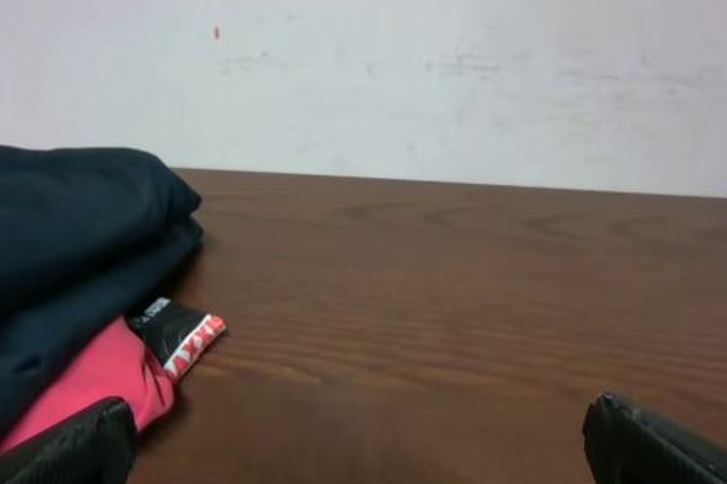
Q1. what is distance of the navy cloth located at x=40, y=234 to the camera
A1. 254mm

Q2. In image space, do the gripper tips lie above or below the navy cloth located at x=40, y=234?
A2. below

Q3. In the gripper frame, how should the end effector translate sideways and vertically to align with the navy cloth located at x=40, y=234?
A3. left: 173mm; down: 32mm

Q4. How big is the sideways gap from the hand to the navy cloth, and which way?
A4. left: 173mm

